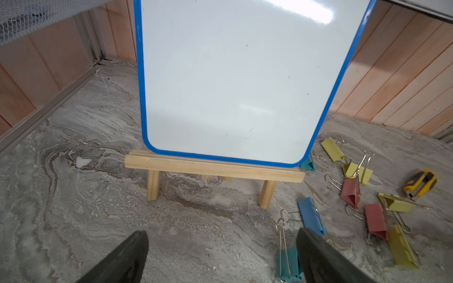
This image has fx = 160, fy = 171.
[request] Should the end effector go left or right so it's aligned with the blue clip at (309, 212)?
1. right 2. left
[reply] 1.
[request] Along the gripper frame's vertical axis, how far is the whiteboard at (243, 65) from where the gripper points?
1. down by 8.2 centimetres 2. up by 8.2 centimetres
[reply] 2.
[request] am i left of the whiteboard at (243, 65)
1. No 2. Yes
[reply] 2.
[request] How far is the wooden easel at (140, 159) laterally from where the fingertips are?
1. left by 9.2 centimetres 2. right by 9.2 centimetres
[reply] 1.
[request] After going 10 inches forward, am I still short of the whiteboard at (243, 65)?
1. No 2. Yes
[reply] 1.
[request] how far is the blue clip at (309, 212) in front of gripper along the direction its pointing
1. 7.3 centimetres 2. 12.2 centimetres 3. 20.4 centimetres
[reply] 2.
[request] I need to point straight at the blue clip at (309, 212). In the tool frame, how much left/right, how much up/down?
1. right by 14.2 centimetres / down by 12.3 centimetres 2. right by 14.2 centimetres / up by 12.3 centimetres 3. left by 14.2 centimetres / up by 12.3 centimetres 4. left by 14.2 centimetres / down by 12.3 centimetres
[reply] 1.
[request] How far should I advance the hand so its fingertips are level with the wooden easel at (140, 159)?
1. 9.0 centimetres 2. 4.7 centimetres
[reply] 1.
